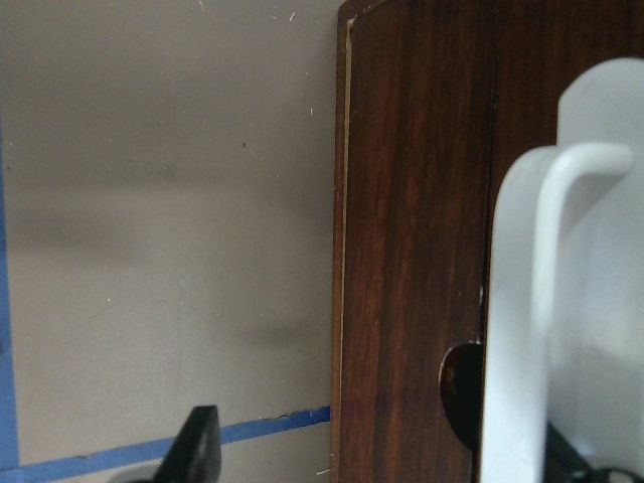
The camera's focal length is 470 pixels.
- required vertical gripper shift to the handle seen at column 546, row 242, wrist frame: up 6.4 cm
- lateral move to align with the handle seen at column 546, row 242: right 3.7 cm
